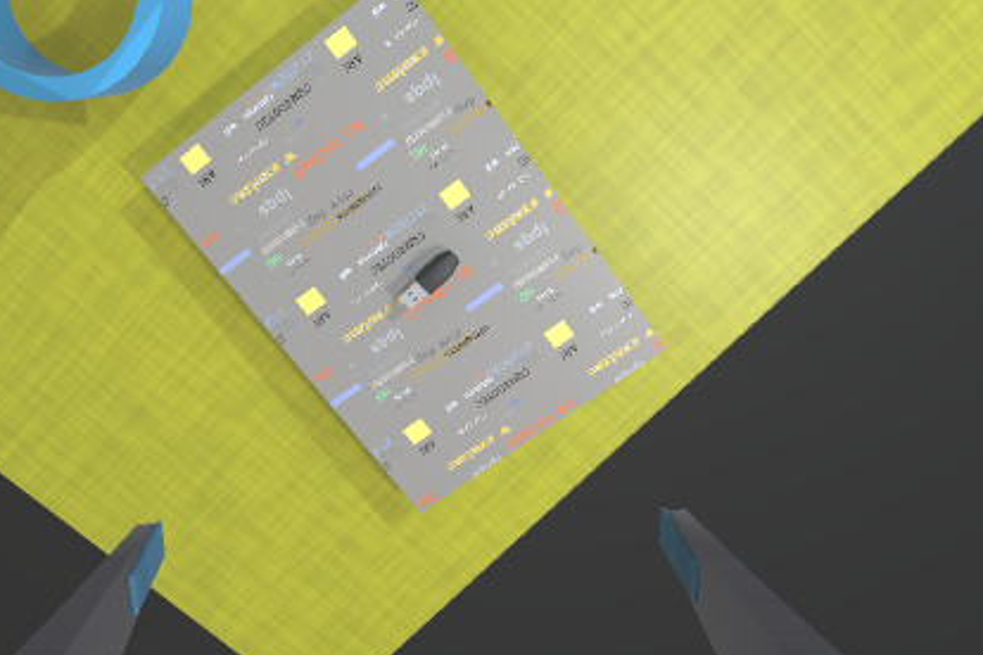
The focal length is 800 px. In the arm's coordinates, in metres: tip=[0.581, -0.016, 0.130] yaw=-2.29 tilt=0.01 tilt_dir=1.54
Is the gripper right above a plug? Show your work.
Plug: pixel (430, 278)
Where the gripper would land: (404, 251)
Offset right in the image: about 0.011 m
Offset up in the image: about -0.010 m
Image right, in the arm's axes = (cos(yaw), sin(yaw)) = (cos(-2.29), sin(-2.29)) = (-0.659, -0.752)
Image up, in the arm's axes = (-sin(yaw), cos(yaw)) = (0.752, -0.659)
Move = offset right * image right + offset up * image up = 0.011 * (-0.659, -0.752) + (-0.010) * (0.752, -0.659) = (-0.015, -0.002) m
Goal = tip + move = (0.581, -0.016) + (-0.015, -0.002) = (0.566, -0.018) m
Distance to move = sqrt((-0.015)^2 + (-0.002)^2) = 0.015 m
Lined up (within 0.02 m)? 0.015 < 0.02, so yes
